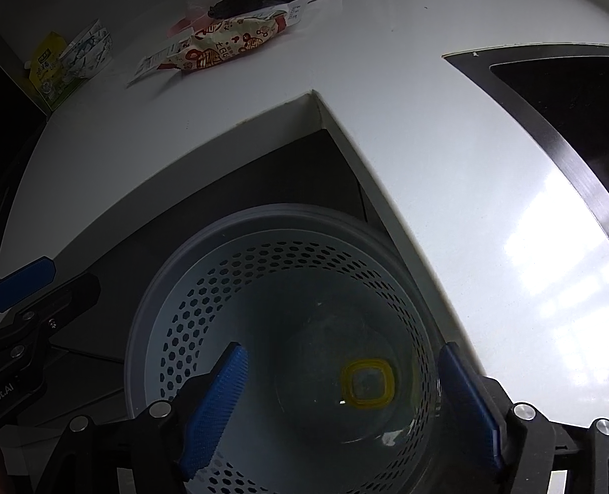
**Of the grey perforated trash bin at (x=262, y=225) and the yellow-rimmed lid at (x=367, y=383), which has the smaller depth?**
The grey perforated trash bin

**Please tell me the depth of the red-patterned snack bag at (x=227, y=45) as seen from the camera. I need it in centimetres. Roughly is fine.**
22 centimetres

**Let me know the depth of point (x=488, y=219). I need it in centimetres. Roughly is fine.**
11 centimetres

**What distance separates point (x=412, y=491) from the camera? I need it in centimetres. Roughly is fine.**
12 centimetres

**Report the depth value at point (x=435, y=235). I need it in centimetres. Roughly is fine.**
12 centimetres

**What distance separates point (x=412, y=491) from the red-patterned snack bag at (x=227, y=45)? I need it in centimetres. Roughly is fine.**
36 centimetres

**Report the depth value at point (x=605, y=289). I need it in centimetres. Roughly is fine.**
8 centimetres

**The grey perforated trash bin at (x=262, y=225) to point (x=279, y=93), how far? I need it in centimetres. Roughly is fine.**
10 centimetres

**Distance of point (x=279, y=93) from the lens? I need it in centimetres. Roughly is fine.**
19 centimetres

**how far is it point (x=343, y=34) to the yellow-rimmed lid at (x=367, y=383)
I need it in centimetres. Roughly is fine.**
40 centimetres

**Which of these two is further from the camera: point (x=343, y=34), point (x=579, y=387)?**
Point (x=343, y=34)

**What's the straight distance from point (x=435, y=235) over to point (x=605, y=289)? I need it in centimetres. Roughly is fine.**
9 centimetres

